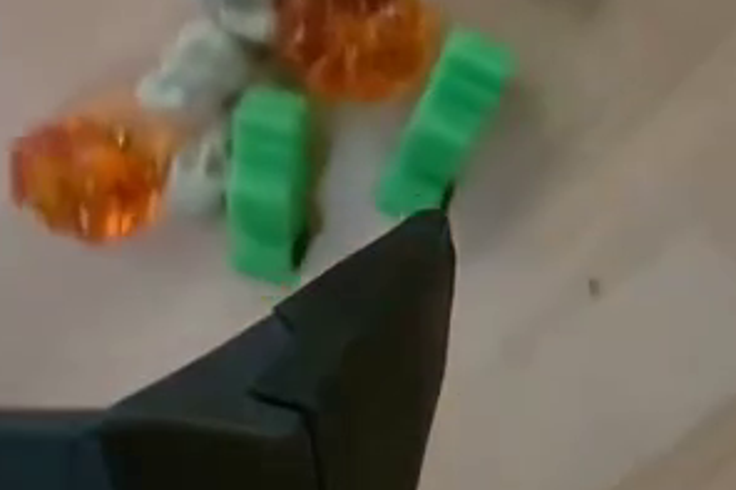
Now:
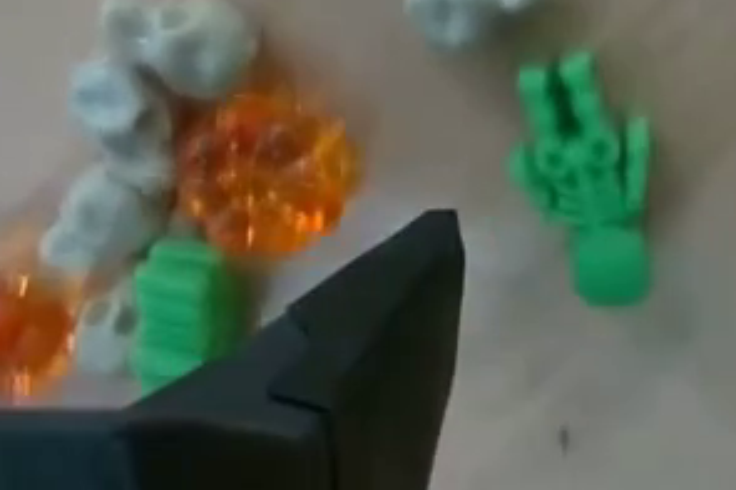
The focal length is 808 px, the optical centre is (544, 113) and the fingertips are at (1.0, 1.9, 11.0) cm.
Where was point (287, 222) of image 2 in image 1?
[374, 69]
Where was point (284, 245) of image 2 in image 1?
[371, 89]
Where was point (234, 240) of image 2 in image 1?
[329, 83]
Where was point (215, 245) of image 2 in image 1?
[308, 89]
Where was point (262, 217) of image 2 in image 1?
[353, 64]
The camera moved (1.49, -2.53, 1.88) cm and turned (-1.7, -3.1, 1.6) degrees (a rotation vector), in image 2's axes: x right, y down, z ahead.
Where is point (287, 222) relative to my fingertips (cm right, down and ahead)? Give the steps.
Match in image 1: (374, 69)
Lens distortion: small
With the camera's turn undone = (374, 69) rotated by (1.7, 3.1, -1.6) degrees = (417, 50)
Shift in y = 50 - 222 = -172 px
Pixels from centre = 50 - 113 = -63 px
Depth = (focal length × move down - pixels from centre × move ahead) / shift = (808 × (-2.53) - (-63) × 1.88) / (-172) = (-2044.24 - (-118.44)) / (-172) = -1925.8 / (-172) = 11.2 cm
Right of the camera = (x - centre x) × depth / focal length = (287 - 544) × 11.2 / 808 = -3.6 cm
Down from the camera = (y - centre y) × depth / focal length = (222 - 113) × 11.2 / 808 = 1.5 cm
From the fingertips = (right, down, depth) - fingertips = (-3.6, 1.5, 11.2) - (1.0, 1.9, 11.0) = (-4.6, -0.4, 0.2) cm
Would the fingertips close on that exact spot? maybe
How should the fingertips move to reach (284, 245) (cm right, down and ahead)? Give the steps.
Match in image 1: (371, 89)
Lens distortion: small
With the camera's turn undone = (371, 89) rotated by (1.7, 3.1, -1.6) degrees = (415, 70)
Shift in y = 70 - 245 = -175 px
Pixels from centre = 70 - 113 = -43 px
Depth = (focal length × move down - pixels from centre × move ahead) / shift = (808 × (-2.53) - (-43) × 1.88) / (-175) = (-2044.24 - (-80.84)) / (-175) = -1963.4 / (-175) = 11.2 cm
Right of the camera = (x - centre x) × depth / focal length = (284 - 544) × 11.2 / 808 = -3.6 cm
Down from the camera = (y - centre y) × depth / focal length = (245 - 113) × 11.2 / 808 = 1.8 cm
From the fingertips = (right, down, depth) - fingertips = (-3.6, 1.8, 11.2) - (1.0, 1.9, 11.0) = (-4.6, -0.1, 0.2) cm
Would the fingertips close on that exact spot? maybe
